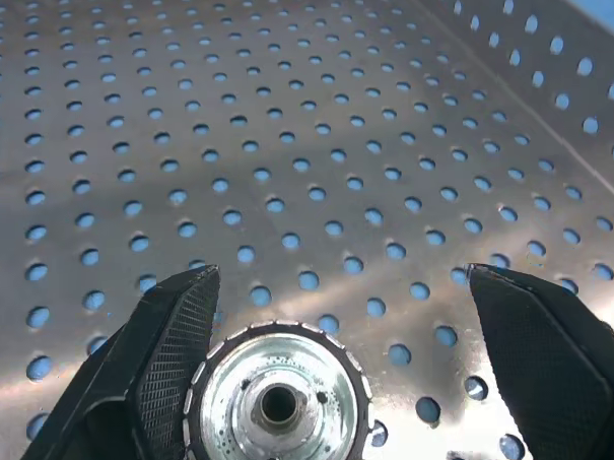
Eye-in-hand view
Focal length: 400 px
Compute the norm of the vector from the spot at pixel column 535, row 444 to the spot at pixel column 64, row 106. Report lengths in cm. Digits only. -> 20.6
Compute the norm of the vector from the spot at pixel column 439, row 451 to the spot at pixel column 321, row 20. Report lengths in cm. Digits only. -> 21.6
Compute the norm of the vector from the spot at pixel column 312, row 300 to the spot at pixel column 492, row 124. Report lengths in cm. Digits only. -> 12.1
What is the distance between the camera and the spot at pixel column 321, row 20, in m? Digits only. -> 0.227
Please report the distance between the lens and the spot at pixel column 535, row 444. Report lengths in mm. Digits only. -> 76
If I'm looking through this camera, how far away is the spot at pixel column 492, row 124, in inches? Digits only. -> 7.2
